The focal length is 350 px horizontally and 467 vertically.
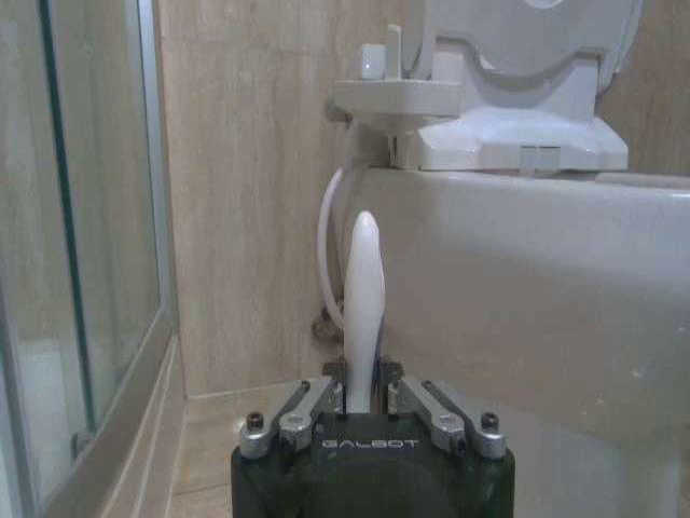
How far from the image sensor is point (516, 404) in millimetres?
363

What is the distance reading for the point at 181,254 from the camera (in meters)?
0.812

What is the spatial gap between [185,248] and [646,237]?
2.685ft

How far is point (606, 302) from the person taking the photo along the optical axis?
0.284m

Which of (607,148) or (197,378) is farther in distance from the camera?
(197,378)

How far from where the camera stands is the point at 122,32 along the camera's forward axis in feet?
2.365

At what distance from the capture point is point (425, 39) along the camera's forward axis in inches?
20.38

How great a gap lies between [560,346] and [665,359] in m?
0.072

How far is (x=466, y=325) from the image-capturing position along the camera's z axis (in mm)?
389

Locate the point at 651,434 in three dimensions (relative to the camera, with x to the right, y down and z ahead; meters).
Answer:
(0.254, 0.108, 0.287)

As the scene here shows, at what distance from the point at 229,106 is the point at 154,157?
18.6 cm

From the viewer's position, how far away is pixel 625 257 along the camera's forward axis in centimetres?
27.4

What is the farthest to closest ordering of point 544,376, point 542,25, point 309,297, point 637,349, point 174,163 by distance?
1. point 309,297
2. point 174,163
3. point 542,25
4. point 544,376
5. point 637,349

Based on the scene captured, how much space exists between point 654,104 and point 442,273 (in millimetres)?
805

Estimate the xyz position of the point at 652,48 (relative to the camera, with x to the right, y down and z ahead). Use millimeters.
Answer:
(731, -384, 826)

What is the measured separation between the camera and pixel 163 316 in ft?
2.701

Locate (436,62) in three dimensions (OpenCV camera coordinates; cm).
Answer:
(13.7, -23.2, 53.6)

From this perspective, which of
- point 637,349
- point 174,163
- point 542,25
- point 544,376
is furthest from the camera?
point 174,163

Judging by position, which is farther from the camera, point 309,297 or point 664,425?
point 309,297

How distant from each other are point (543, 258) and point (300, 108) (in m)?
0.664

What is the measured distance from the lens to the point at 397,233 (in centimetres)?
47.1

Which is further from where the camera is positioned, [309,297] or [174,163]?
[309,297]

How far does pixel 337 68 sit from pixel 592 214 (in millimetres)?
687
